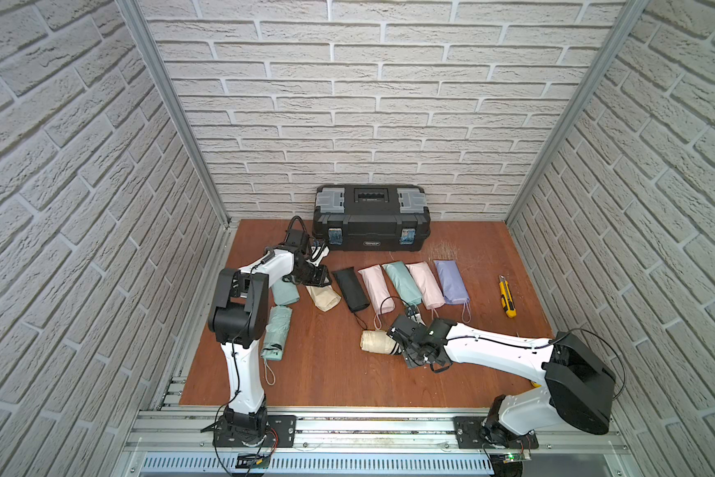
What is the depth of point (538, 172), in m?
1.046
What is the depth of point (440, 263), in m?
1.063
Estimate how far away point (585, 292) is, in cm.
85.9
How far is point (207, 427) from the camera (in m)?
0.719
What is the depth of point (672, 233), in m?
0.625
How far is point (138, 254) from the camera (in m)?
0.760
